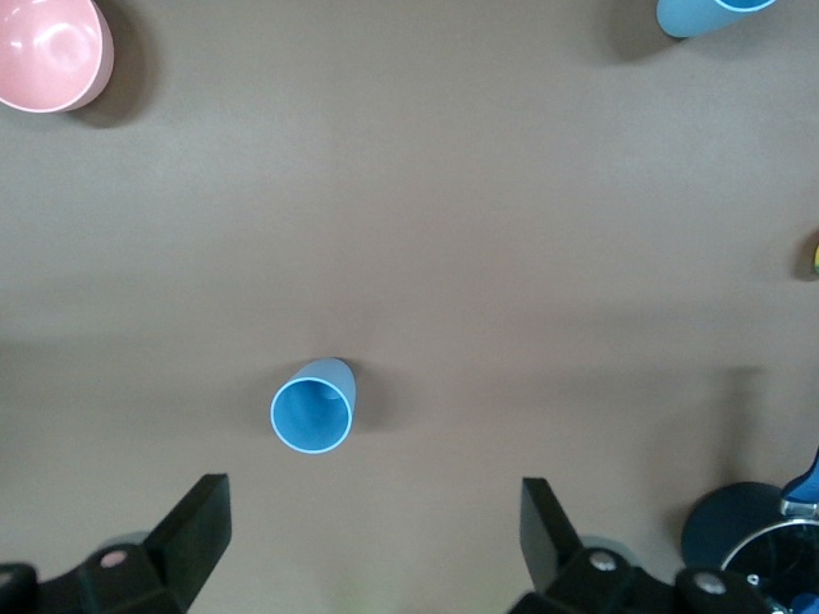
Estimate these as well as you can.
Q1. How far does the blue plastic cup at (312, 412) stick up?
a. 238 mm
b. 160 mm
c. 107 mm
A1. c. 107 mm

